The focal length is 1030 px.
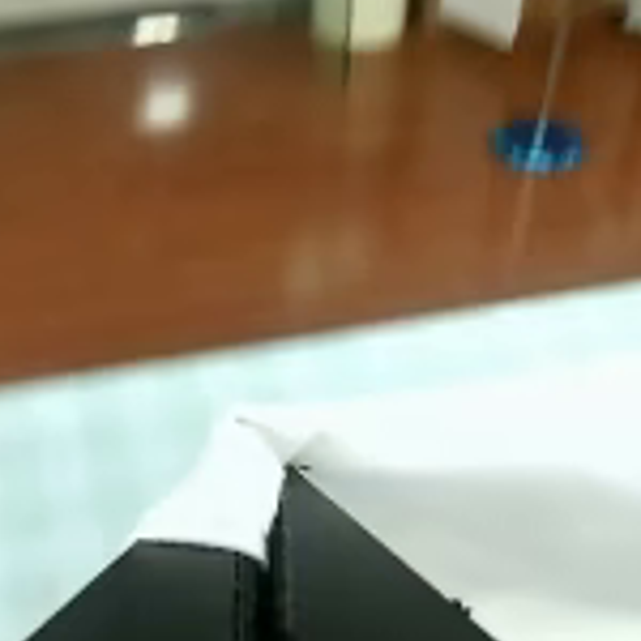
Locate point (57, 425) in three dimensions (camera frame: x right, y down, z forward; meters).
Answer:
(-0.240, 0.096, 0.927)

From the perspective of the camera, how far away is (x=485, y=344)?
3.411 feet

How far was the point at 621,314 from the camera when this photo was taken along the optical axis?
1.085 m

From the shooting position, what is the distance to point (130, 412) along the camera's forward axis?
3.094 ft

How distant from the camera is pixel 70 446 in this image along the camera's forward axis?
910mm

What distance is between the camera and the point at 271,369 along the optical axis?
996 millimetres

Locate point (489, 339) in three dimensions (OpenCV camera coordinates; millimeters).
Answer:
(170, 20, 1044)

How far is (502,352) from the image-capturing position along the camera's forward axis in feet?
3.382

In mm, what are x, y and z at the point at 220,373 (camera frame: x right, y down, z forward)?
(-97, 52, 989)

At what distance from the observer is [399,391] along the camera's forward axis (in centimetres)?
98.3

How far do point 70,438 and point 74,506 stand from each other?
3.08 inches

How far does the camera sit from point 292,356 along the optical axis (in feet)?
3.318

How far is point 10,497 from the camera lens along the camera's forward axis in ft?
2.832
